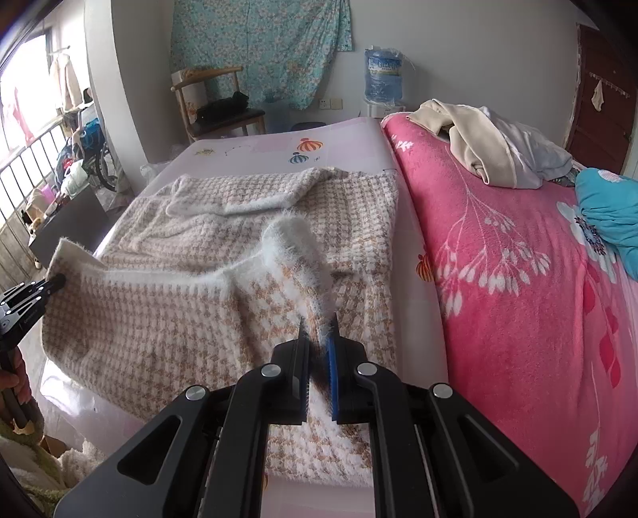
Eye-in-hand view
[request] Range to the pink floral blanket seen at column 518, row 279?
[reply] I'd say 0.207 metres.
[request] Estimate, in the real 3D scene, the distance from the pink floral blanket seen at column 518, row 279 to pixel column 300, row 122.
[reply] It comes to 1.815 metres.
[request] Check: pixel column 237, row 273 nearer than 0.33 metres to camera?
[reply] Yes.
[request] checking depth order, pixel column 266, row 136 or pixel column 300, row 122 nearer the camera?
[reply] It's pixel column 266, row 136.
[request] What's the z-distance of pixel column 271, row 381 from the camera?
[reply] Around 0.068 metres.
